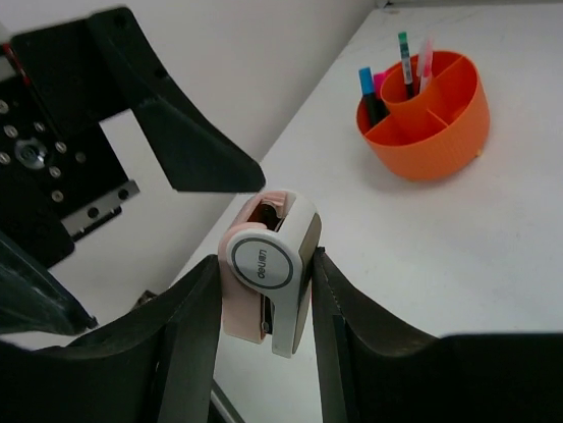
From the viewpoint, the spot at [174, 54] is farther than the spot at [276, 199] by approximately 501 mm.
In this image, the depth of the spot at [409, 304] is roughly 458 mm.
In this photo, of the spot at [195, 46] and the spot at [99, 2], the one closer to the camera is the spot at [99, 2].
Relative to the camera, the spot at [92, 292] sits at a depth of 699 mm.
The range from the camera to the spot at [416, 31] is 678 mm.
